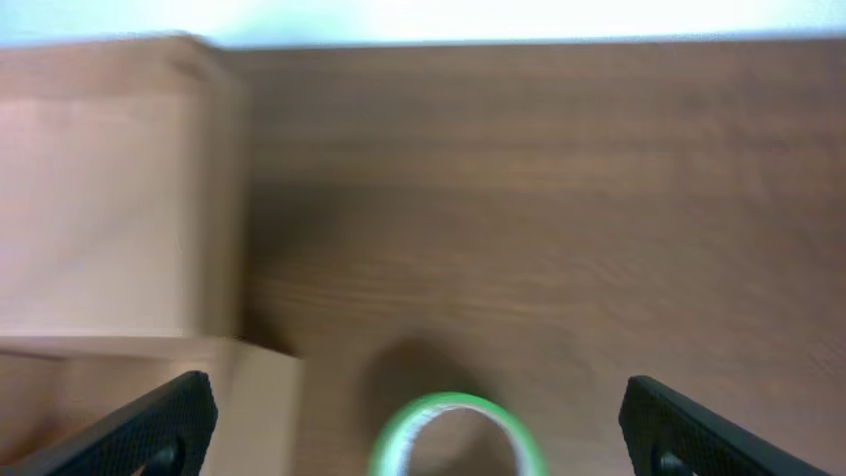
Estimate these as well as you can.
[request] I need the distance between the fingertips and the tape roll. No need to be exact.
[reply] 0.20 metres away.
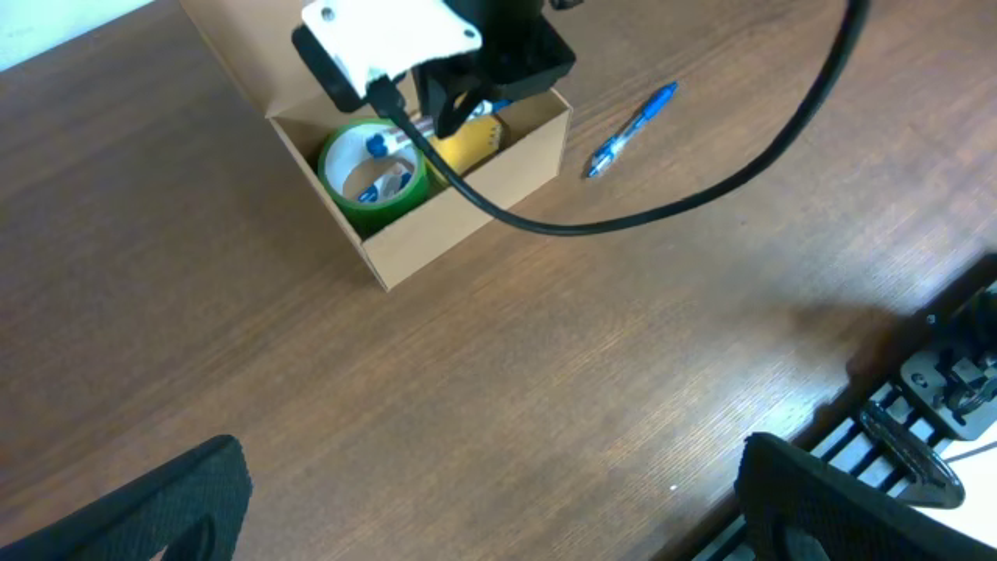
[request] I need the distance between the fingertips and the pen at (608, 153). No need to be exact.
[reply] 0.42 metres away.
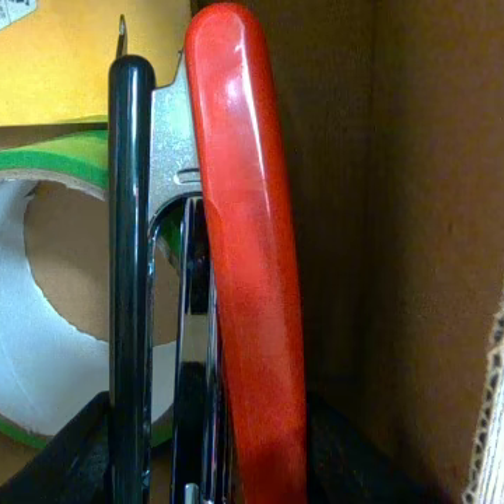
[request] I need the distance between the fingertips and the tape roll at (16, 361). No need to be exact.
[reply] 0.08 metres away.
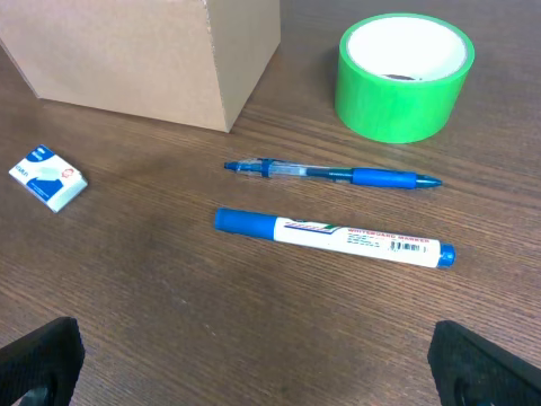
[request] I need the distance between the fingertips and the cardboard box at (161, 60). No need to be exact.
[reply] 0.21 metres away.
